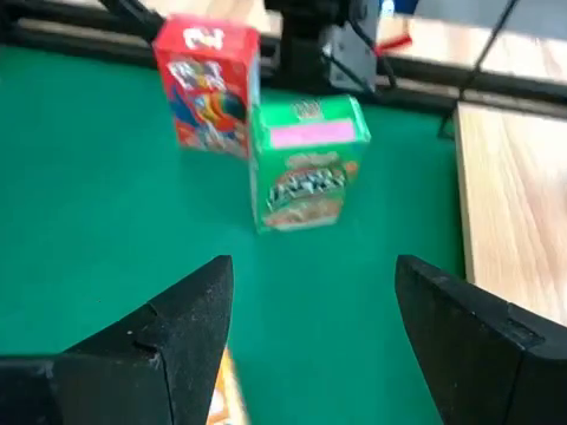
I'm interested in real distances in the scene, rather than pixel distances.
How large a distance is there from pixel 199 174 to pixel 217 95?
86 mm

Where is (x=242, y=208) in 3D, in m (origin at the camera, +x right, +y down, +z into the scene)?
(-0.038, -0.004, 0.358)

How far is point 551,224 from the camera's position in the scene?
31.5 centimetres

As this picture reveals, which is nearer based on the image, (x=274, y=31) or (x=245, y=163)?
(x=245, y=163)

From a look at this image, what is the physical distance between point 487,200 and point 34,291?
37.9cm

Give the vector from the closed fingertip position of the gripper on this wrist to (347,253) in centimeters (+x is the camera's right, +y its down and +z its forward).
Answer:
(4.6, 1.8, 23.2)

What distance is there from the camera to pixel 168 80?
316 millimetres

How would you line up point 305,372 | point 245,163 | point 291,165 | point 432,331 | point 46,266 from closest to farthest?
point 432,331 → point 291,165 → point 305,372 → point 46,266 → point 245,163

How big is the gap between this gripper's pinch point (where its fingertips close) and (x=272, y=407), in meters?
0.207

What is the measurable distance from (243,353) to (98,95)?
31.8 cm

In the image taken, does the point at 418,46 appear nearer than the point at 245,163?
No

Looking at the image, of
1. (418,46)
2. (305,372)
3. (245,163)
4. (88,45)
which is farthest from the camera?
(418,46)

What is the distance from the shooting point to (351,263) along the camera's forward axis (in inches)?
13.23

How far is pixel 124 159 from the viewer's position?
14.91 inches

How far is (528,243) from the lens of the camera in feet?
1.002

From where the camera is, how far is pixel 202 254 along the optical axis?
333mm

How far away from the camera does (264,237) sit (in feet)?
1.128

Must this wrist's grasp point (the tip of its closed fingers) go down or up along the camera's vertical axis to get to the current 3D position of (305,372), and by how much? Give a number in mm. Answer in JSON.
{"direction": "down", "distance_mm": 102}

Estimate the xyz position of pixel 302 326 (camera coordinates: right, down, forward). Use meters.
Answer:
(0.015, 0.090, 0.306)

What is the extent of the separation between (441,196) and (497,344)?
0.338m

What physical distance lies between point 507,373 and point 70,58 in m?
0.522

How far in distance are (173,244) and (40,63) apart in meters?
0.291

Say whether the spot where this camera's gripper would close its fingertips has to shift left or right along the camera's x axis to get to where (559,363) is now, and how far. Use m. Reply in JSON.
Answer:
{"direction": "right", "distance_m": 0.028}

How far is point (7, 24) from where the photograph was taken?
44.4 centimetres

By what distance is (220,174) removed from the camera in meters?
0.376

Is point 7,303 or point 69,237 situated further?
point 69,237

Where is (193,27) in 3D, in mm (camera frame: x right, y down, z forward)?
(-69, -142, 294)
